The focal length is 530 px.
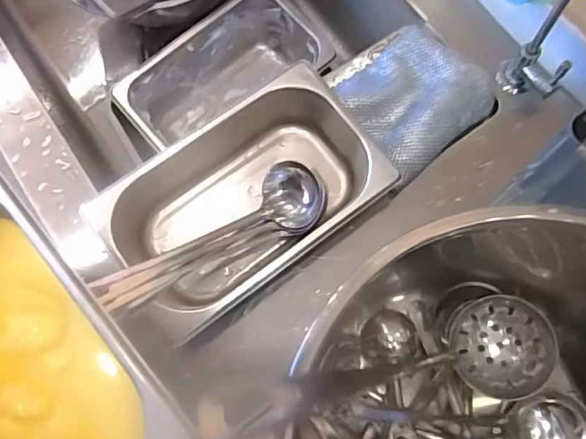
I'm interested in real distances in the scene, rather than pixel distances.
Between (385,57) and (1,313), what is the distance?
42.5 cm

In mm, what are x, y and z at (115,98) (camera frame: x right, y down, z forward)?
(-226, -154, 679)

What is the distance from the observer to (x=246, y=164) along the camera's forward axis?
0.560 metres

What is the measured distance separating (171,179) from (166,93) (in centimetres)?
24.9

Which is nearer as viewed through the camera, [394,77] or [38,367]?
[38,367]

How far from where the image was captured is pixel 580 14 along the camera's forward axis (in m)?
0.475

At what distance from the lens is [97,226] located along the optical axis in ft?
1.604

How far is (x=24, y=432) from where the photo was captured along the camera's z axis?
0.342 m

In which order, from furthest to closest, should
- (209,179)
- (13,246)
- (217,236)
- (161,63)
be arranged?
1. (161,63)
2. (209,179)
3. (217,236)
4. (13,246)

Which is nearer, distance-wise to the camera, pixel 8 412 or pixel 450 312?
pixel 8 412

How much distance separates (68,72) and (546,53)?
65.7 cm

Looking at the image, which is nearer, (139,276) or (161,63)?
(139,276)

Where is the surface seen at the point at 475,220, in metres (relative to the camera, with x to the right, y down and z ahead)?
(0.100, 0.001, 0.291)

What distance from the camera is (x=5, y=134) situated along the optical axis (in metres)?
0.556

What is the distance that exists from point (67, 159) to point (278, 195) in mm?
222

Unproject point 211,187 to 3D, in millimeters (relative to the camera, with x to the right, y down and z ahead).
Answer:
(-85, -33, 558)

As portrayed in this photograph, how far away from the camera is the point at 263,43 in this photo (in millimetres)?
776

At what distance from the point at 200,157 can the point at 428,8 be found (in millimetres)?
307

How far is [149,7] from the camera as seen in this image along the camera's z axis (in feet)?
2.244

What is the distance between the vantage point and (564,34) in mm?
493

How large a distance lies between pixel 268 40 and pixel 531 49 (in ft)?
1.302

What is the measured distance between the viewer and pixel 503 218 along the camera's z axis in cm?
29.0

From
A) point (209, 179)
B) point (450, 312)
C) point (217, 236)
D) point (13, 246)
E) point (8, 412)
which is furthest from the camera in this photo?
point (209, 179)
